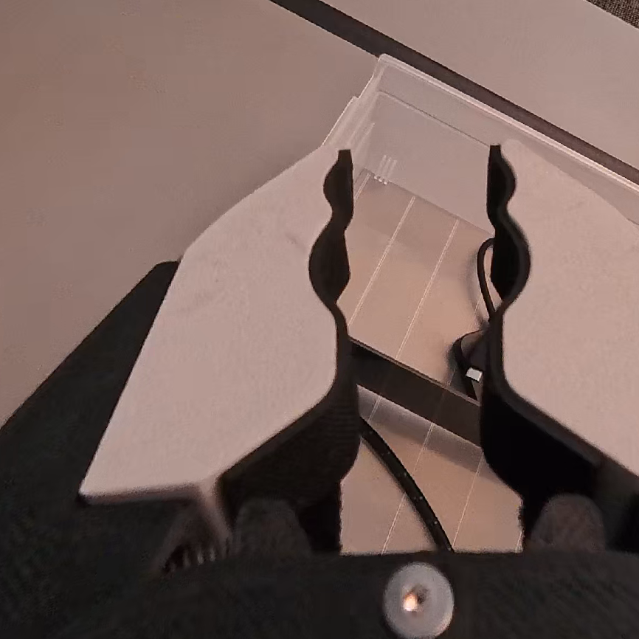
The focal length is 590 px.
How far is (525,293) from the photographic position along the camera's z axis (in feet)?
0.276

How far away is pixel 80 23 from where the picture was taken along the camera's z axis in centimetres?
40.4

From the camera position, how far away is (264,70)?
16.13 inches

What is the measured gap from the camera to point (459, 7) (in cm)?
44.6

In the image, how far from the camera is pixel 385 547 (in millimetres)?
344

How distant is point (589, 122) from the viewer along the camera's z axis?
0.430m

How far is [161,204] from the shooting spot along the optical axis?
0.378 meters

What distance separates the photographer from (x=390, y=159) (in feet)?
1.222

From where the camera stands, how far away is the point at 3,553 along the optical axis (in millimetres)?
70

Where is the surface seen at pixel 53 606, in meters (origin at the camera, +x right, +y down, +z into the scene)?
(-0.022, 0.024, 0.066)
